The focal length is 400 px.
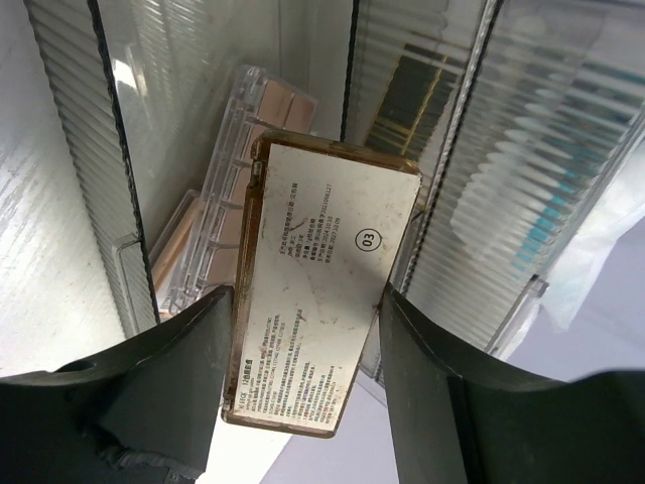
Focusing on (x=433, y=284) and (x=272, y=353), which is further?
(x=433, y=284)

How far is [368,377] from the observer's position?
0.278 meters

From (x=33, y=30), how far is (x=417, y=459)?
6.51 inches

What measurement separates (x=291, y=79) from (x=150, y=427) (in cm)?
19.3

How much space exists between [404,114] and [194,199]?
108 millimetres

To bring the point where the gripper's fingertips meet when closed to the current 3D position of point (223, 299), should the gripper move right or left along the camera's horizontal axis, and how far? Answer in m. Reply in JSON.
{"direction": "left", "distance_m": 0.026}

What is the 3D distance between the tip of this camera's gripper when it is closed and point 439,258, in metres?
0.068

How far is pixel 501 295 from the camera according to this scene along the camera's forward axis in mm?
166

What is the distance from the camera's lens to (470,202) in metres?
0.156

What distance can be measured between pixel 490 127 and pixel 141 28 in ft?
0.438

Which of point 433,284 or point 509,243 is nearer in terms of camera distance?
point 509,243

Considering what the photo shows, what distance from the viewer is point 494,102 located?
132mm

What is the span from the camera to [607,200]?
7.81 inches

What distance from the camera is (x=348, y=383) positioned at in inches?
5.80

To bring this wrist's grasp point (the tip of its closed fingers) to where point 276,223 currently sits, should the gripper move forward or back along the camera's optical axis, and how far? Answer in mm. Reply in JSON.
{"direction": "back", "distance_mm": 28}

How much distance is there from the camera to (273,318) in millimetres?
136

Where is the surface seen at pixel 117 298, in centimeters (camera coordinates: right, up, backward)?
(-10.2, -2.5, -19.5)

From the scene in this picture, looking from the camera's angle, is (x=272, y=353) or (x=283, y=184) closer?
(x=283, y=184)

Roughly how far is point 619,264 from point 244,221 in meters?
0.292

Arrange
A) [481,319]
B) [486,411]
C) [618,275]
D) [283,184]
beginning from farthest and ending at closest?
[618,275]
[481,319]
[283,184]
[486,411]

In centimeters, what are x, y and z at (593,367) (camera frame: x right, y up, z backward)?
(22.2, -9.8, -32.1)

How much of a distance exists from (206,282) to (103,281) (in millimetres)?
53

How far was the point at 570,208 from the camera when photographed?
0.134 m

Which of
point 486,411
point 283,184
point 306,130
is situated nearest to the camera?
point 486,411

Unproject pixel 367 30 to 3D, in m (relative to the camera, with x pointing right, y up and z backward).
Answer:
(0.017, 0.082, -0.148)

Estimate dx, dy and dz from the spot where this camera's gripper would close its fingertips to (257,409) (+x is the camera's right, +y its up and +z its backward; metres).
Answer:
(-0.019, -0.046, -0.002)

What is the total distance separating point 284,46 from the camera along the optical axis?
0.202 metres
